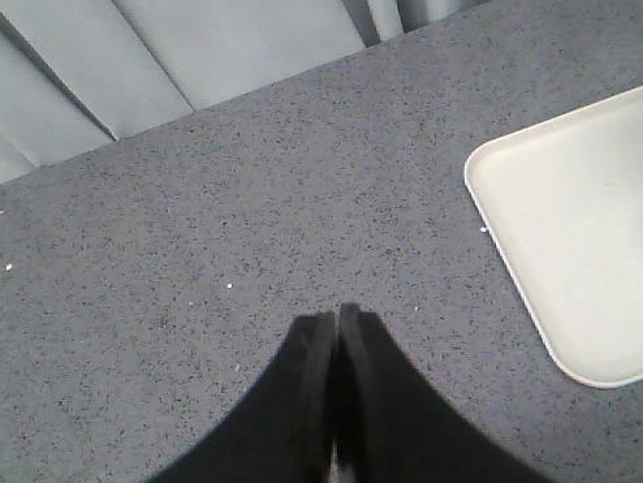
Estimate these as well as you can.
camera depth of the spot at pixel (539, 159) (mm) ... 513
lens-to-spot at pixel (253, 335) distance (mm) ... 503
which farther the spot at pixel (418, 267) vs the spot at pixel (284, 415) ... spot at pixel (418, 267)
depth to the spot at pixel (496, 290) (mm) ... 466
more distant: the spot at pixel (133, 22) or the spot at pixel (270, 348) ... spot at pixel (133, 22)
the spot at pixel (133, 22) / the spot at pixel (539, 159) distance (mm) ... 379
